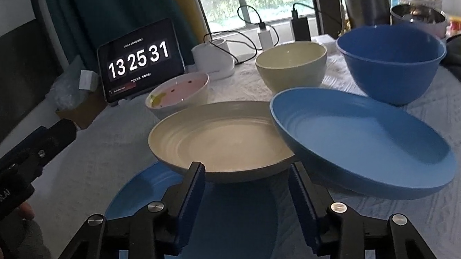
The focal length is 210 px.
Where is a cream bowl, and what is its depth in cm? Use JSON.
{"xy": [291, 67], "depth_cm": 28.2}
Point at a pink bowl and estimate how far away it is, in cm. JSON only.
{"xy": [180, 92], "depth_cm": 39.6}
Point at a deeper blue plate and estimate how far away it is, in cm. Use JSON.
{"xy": [364, 144], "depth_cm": 18.7}
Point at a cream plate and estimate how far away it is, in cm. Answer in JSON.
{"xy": [221, 140], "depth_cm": 26.2}
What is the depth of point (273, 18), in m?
1.916
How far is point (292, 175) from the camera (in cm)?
10.5
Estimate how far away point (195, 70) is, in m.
0.543
